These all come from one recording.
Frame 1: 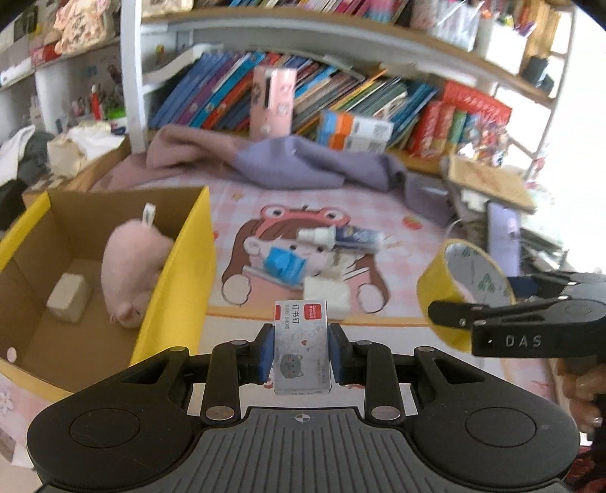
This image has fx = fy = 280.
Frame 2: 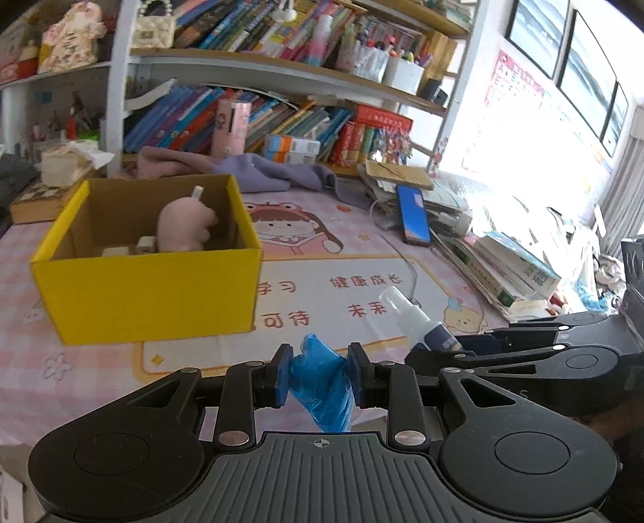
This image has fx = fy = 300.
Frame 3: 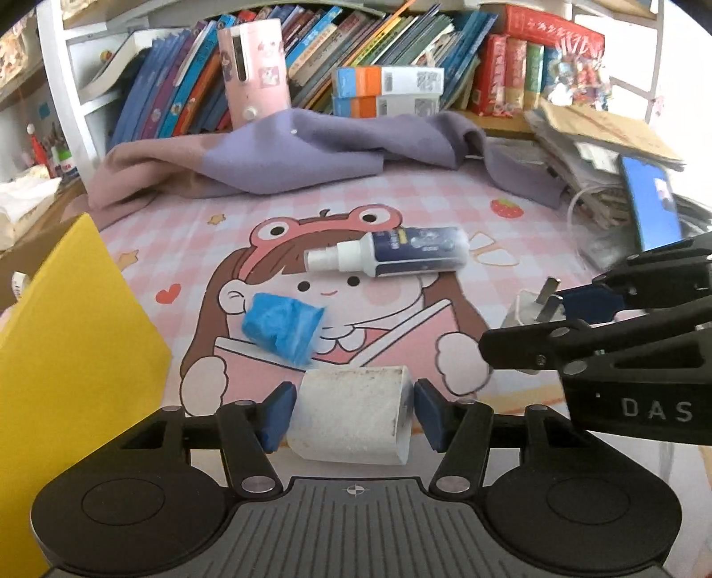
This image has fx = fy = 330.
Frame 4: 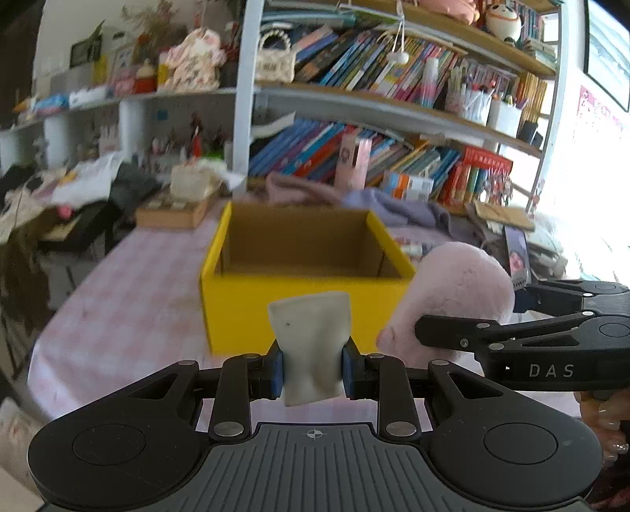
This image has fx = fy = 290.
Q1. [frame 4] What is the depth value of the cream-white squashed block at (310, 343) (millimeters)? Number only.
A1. 120

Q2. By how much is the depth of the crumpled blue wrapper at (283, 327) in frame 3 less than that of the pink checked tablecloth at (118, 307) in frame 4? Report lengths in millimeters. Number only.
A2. 169

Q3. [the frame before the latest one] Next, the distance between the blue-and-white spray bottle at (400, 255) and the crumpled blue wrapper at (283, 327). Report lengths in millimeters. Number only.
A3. 92

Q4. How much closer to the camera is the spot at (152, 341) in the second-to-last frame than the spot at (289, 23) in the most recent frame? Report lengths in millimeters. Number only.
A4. 371

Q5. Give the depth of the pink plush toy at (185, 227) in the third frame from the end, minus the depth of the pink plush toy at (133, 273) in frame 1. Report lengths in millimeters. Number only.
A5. 132

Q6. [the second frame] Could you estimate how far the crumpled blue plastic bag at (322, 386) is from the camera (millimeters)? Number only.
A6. 130

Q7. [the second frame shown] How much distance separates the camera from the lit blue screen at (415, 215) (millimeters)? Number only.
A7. 674

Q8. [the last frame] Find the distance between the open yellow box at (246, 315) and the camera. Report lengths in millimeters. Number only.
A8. 307

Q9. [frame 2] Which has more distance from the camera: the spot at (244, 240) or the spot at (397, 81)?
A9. spot at (397, 81)

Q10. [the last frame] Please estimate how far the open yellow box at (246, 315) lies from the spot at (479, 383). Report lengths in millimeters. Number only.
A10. 264

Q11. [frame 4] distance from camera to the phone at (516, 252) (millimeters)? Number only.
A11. 608

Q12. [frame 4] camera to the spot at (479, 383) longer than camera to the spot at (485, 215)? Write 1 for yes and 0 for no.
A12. 0

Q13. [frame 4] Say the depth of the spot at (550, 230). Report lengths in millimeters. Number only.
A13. 935

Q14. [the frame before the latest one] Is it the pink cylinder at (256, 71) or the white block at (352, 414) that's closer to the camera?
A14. white block

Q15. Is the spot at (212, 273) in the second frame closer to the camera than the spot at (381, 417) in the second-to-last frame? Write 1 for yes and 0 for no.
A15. 0

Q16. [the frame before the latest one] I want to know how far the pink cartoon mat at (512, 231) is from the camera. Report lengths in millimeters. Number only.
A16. 282

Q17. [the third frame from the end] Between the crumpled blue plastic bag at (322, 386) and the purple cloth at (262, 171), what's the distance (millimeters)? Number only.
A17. 644

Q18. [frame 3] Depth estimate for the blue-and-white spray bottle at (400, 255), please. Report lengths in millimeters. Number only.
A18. 223

